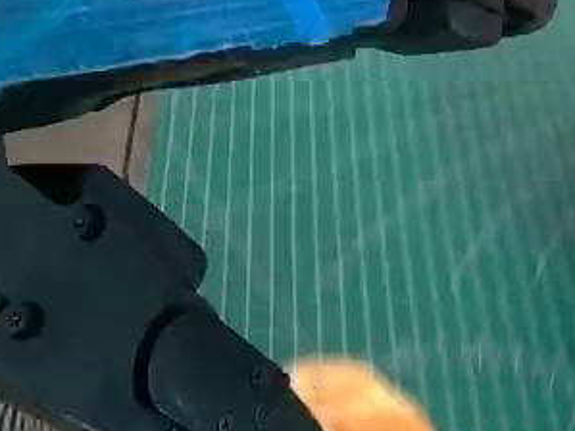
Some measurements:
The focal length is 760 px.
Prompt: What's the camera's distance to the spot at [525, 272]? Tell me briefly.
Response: In camera coordinates, the spot at [525, 272] has a depth of 29.1 cm.

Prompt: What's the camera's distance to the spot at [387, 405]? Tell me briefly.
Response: In camera coordinates, the spot at [387, 405] has a depth of 22.0 cm.

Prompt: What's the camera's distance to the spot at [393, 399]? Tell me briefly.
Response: In camera coordinates, the spot at [393, 399] has a depth of 22.4 cm.

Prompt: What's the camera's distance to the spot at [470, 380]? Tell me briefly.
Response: In camera coordinates, the spot at [470, 380] has a depth of 26.8 cm.

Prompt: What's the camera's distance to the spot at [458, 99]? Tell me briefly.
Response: In camera coordinates, the spot at [458, 99] has a depth of 34.4 cm.

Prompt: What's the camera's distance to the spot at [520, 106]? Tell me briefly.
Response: In camera coordinates, the spot at [520, 106] has a depth of 34.0 cm.

